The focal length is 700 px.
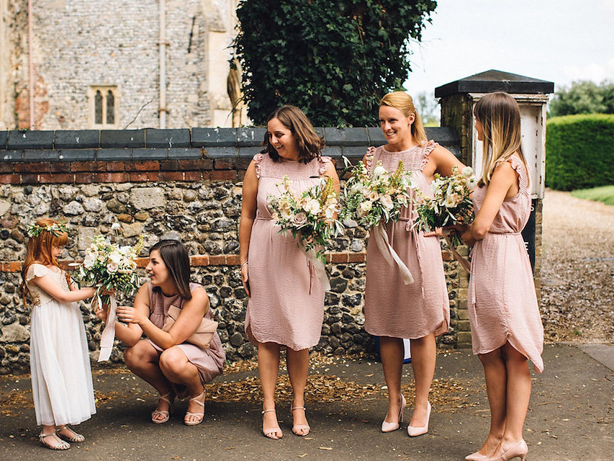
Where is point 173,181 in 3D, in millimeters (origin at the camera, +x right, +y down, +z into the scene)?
(-1198, -441, 6205)

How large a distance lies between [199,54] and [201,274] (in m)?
17.4

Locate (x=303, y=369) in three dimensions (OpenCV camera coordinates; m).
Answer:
(-0.02, 0.89, 4.45)

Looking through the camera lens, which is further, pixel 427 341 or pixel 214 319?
pixel 214 319

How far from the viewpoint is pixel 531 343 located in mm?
3698

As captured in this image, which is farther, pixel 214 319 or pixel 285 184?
pixel 214 319

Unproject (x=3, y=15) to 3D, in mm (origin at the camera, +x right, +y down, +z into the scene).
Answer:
(-10095, -7157, 23022)

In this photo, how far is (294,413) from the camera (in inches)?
176

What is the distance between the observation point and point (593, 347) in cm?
662

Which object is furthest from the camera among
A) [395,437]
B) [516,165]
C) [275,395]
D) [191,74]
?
[191,74]

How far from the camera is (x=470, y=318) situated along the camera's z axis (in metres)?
3.78

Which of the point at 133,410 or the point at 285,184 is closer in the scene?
the point at 285,184

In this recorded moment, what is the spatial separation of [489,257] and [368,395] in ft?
6.47

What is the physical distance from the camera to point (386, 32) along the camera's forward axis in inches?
285

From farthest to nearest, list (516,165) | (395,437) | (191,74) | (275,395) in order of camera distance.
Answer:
(191,74) → (275,395) → (395,437) → (516,165)

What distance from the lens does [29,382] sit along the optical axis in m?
5.92

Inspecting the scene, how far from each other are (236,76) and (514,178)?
18968 mm

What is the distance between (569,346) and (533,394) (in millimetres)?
1727

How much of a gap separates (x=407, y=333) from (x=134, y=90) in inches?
801

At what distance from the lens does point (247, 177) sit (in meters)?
4.49

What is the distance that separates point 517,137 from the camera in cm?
369

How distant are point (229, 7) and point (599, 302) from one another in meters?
17.9

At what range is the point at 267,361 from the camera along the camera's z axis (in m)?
4.45
